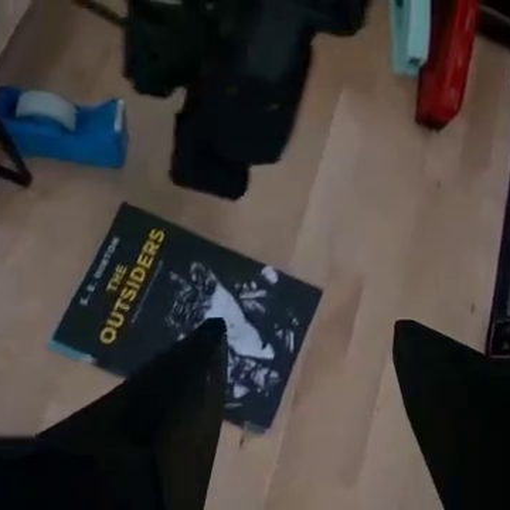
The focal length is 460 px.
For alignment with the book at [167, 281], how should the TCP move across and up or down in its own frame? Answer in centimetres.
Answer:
left: 10.3 cm / down: 11.0 cm
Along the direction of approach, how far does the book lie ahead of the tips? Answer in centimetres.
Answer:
30.0 cm
